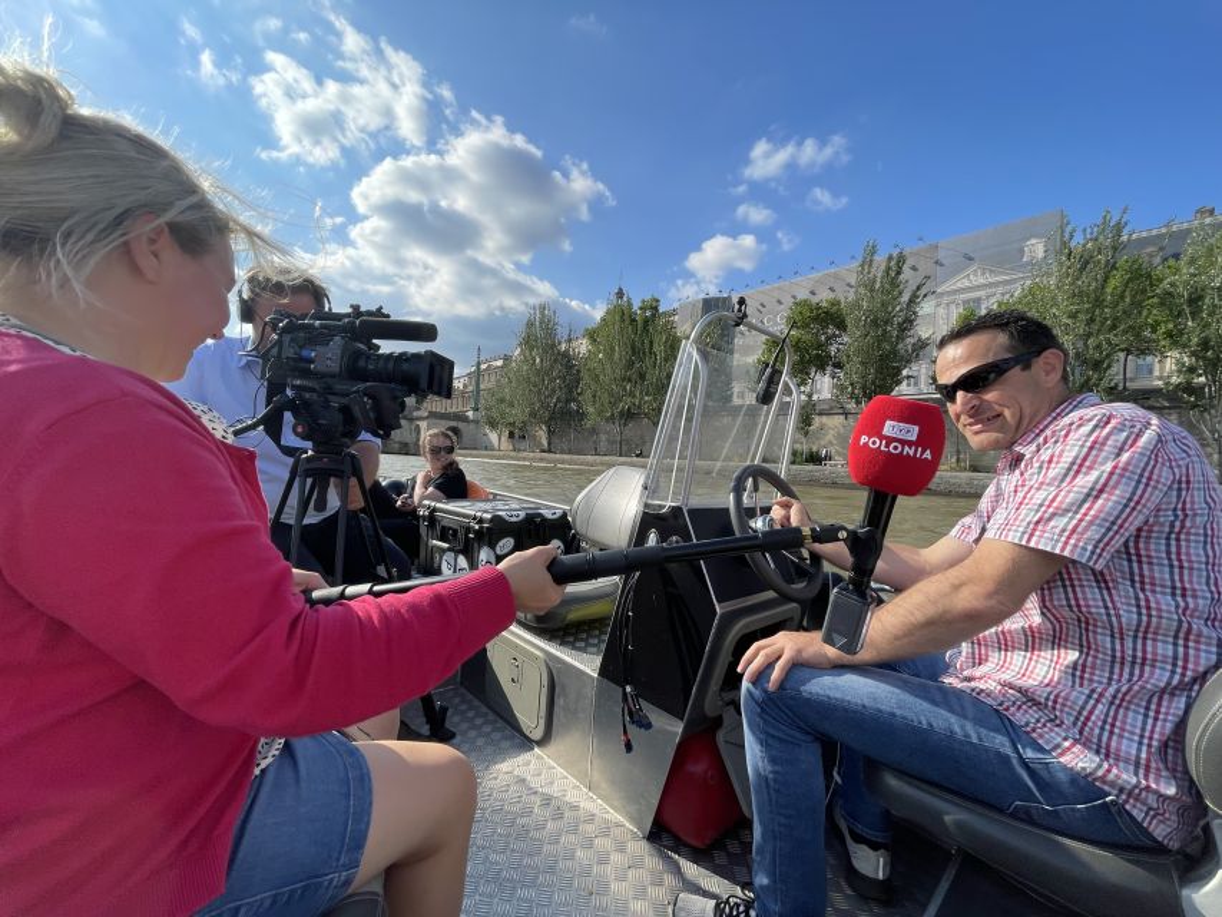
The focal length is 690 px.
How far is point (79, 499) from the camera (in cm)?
44.0
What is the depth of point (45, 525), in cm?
43.9
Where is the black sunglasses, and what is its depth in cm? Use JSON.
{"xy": [984, 376], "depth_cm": 94.3}
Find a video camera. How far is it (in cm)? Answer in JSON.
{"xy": [344, 377], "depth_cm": 109.0}
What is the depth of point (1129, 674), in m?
0.762
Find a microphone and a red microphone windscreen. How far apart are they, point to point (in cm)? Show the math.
Microphone: at (887, 476), depth ≈ 77.2 cm
Red microphone windscreen: at (897, 446), depth ≈ 76.4 cm
Difference across the image ≈ 3.5 cm
Depth difference = 77.2 - 76.4 = 0.8 cm
Distance = sqrt(difference across the image^2 + depth difference^2) = sqrt(3.5^2 + 0.8^2) = 3.6 cm
